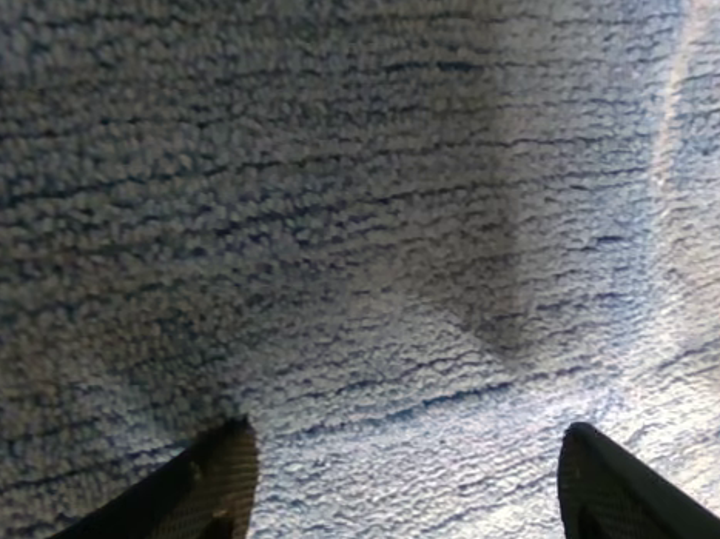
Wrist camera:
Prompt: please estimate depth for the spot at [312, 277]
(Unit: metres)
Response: 0.091 metres

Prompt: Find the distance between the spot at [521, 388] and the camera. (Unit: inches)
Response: 4.7 inches

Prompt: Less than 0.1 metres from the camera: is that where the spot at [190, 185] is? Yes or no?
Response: yes

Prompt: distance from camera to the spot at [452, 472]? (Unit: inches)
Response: 4.7 inches

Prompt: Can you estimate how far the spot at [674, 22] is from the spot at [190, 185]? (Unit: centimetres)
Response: 10.4 centimetres

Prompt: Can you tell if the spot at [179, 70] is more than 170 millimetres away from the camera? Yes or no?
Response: no

